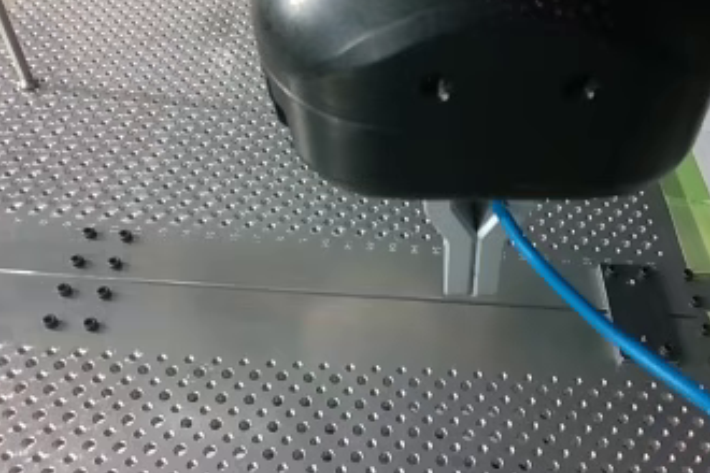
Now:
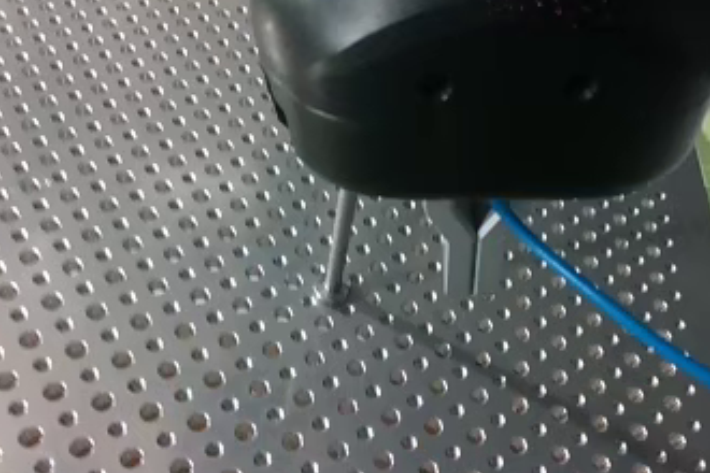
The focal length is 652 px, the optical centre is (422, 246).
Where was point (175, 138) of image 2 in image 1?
out of view
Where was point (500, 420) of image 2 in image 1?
out of view
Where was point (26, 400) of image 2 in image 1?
out of view
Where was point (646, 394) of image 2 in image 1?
out of view
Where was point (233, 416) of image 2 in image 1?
out of view
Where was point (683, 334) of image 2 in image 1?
out of view
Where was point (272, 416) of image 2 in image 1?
out of view
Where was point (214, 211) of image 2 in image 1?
out of view
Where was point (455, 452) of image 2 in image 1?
out of view
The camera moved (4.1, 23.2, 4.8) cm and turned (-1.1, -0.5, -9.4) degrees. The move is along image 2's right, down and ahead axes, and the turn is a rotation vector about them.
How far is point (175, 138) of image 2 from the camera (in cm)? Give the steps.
Match in image 1: out of view, so can't triangulate
Depth by eye ≈ 37.2 cm
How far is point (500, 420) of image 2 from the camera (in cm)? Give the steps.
Match in image 1: out of view, so can't triangulate
Depth by eye ≈ 30.9 cm
